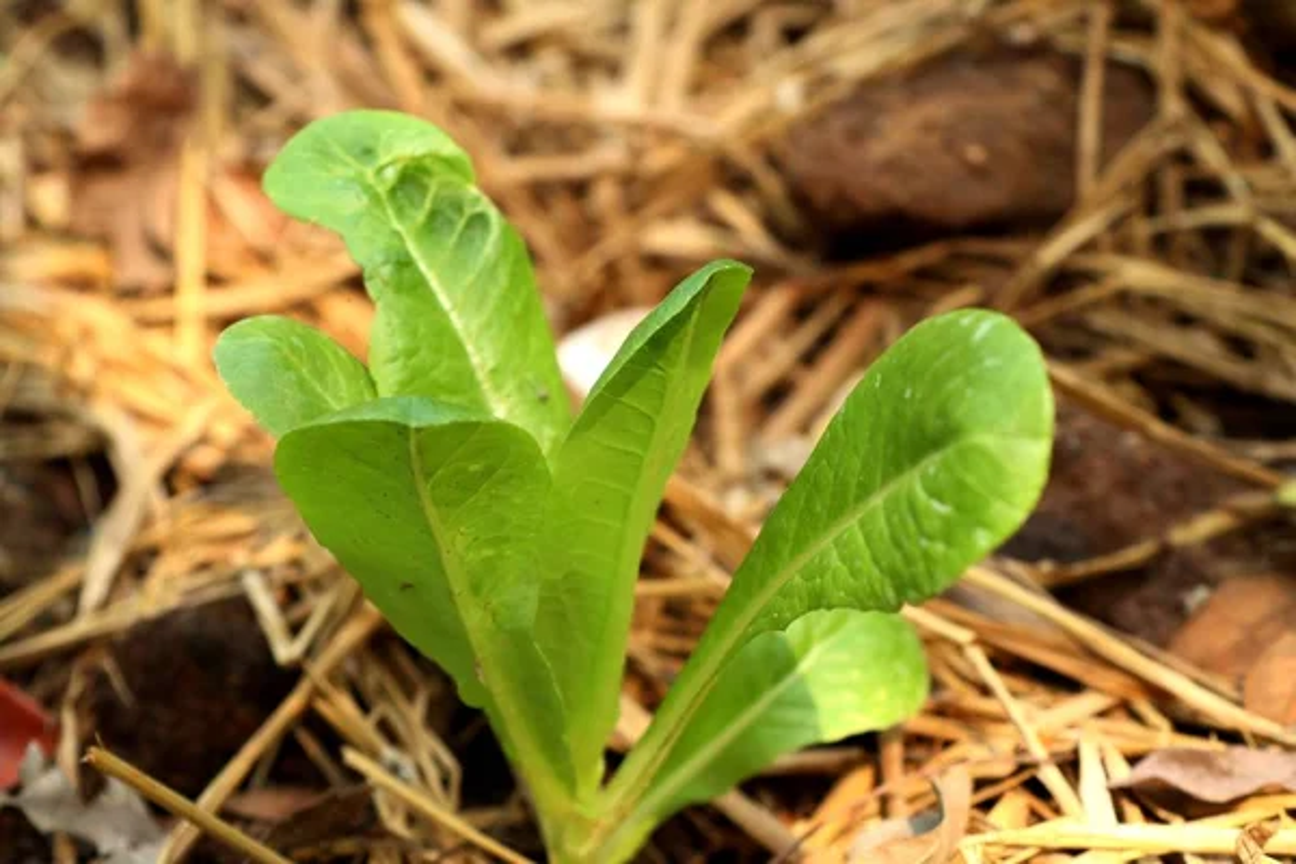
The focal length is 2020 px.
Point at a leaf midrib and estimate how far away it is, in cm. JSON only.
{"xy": [480, 642], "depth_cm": 29.0}
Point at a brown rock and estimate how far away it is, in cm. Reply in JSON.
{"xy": [955, 145], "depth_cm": 42.5}
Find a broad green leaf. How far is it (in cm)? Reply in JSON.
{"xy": [623, 495], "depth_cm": 29.1}
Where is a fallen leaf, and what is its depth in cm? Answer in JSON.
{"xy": [132, 163], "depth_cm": 45.7}
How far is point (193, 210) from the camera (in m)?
0.448
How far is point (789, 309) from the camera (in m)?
0.434
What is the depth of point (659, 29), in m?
0.493
